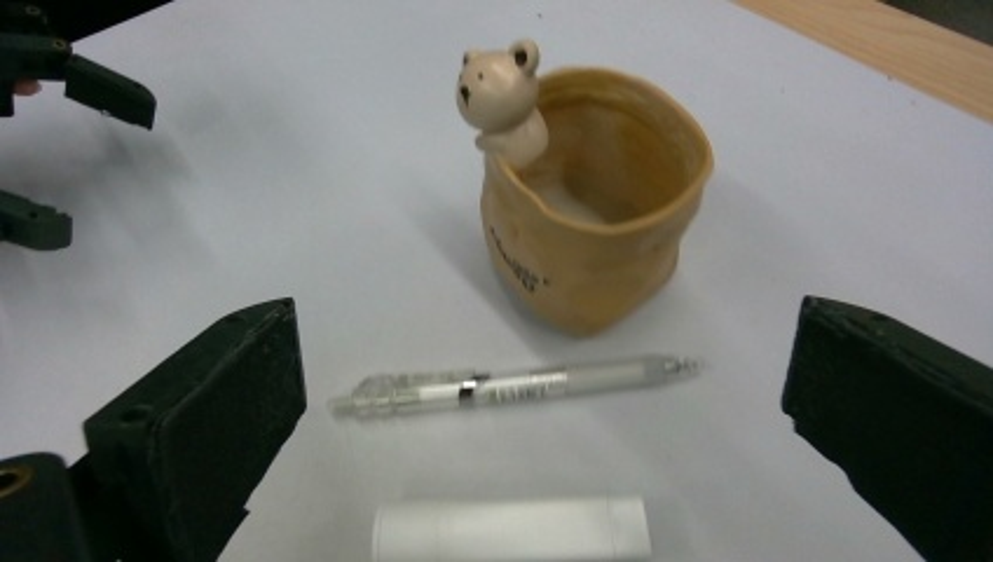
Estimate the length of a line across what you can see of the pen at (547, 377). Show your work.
Actual size ≈ 15.3 cm
Edge pixels: (328, 402), (696, 361)
Apparent size = √((696 − 328)² + (402 − 361)²) = 370 px
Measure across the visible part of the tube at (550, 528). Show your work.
Actual size ≈ 8.9 cm
Edge pixels: (373, 528), (649, 528)
Apparent size = 649 − 373 = 276 px
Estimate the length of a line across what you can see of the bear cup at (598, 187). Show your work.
Actual size ≈ 9.2 cm
Edge pixels: (521, 297), (664, 95)
Apparent size = √((664 − 521)² + (297 − 95)²) = 247 px
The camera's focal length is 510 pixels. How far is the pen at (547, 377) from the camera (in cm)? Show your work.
Distance from the camera = focal length × actual size / apparent size = 510 × 15.3 / 370 = 21.1 cm
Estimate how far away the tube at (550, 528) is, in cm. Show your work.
Distance from the camera = focal length × actual size / apparent size = 510 × 8.9 / 276 = 16.4 cm
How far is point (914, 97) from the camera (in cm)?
26.9
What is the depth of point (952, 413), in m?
0.06
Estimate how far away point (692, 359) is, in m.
0.21
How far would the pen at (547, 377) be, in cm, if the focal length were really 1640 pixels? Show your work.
Distance from the camera = focal length × actual size / apparent size = 1640 × 15.3 / 370 = 67.8 cm
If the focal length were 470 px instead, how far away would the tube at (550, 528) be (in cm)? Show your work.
Distance from the camera = focal length × actual size / apparent size = 470 × 8.9 / 276 = 15.2 cm
